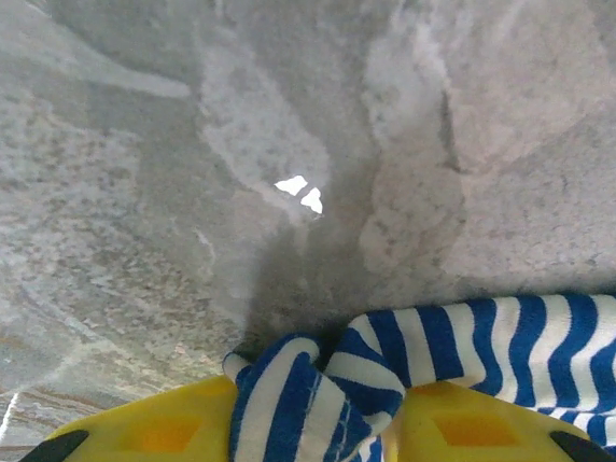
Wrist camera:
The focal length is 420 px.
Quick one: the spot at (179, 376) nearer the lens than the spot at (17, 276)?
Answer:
no
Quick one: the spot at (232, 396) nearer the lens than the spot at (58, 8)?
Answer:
no
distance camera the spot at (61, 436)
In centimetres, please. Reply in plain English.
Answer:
The estimated depth of the spot at (61, 436) from the camera is 6.2 cm.
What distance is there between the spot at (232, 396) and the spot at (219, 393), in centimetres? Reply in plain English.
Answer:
The spot at (232, 396) and the spot at (219, 393) sit about 0.3 cm from each other.
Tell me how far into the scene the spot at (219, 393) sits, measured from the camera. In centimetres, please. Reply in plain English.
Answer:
Relative to the camera, the spot at (219, 393) sits at a depth of 7.6 cm.
